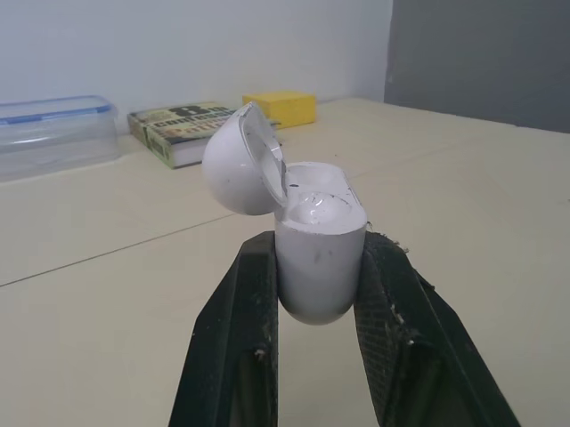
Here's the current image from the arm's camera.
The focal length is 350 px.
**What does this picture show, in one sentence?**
A dark gripper holds an open white case above a light table with a few items near the back.

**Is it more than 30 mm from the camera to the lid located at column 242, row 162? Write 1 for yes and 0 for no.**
1

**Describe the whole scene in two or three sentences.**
Black gripper fingers hold a small, glossy white case with its rounded lid flipped open. Behind it, on a pale tabletop, are a clear plastic container with blue trim, a book and a yellow block-like object. A light wall and a grey panel are in the background.

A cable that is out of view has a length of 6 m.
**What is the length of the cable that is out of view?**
6 m

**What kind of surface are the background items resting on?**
A pale, cream-coloured tabletop

